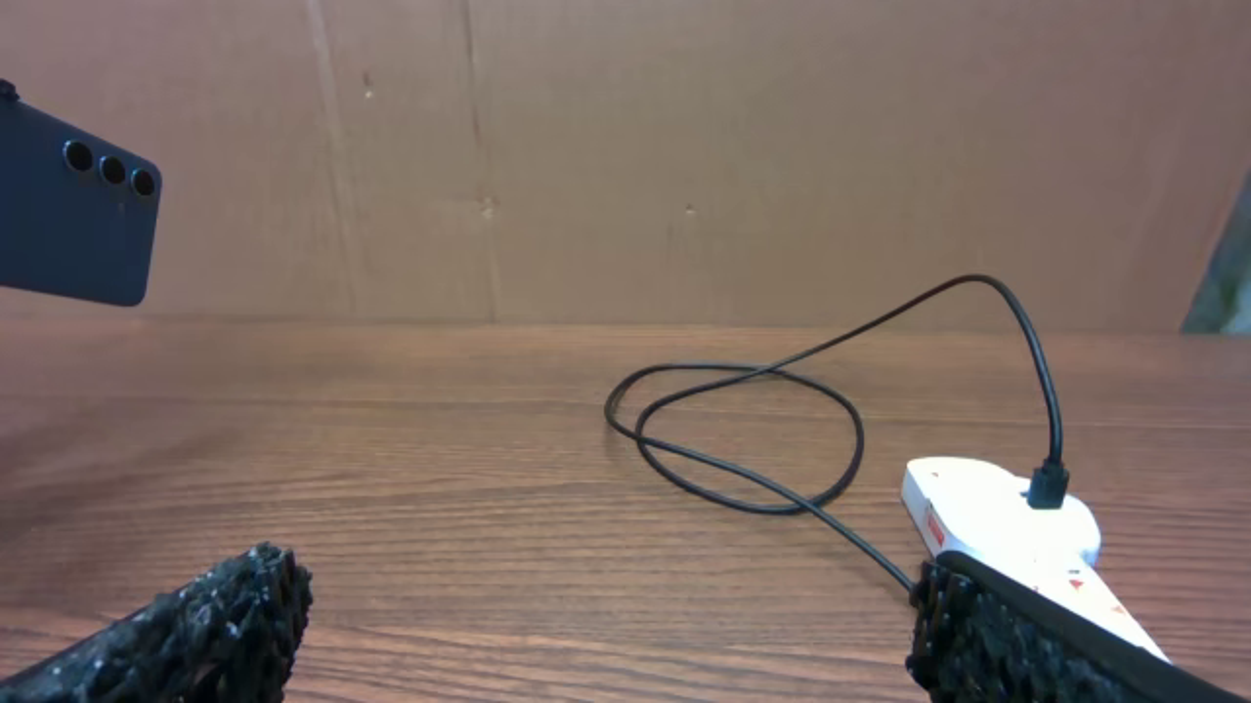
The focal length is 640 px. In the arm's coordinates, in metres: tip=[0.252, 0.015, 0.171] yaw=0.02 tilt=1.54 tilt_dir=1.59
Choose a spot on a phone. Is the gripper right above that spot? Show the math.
Phone: at (81, 188)
Spot straight below the gripper: below the picture
Offset right in the picture ≈ -0.243 m
Offset up in the picture ≈ 0.214 m
Picture right, in the arm's axes = (cos(yaw), sin(yaw)) = (cos(0.02), sin(0.02)) = (1.000, 0.020)
Picture up, in the arm's axes = (-sin(yaw), cos(yaw)) = (-0.020, 1.000)
Move = offset right × picture right + offset up × picture up = -0.243 × (1.000, 0.020) + 0.214 × (-0.020, 1.000) = (-0.247, 0.209) m
New position = tip + move = (0.252, 0.015) + (-0.247, 0.209) = (0.005, 0.224) m
Length of the move = √((-0.247)² + 0.209²) = 0.324 m
Lined up (within 0.02 m)? 0.324 ≥ 0.02, so no
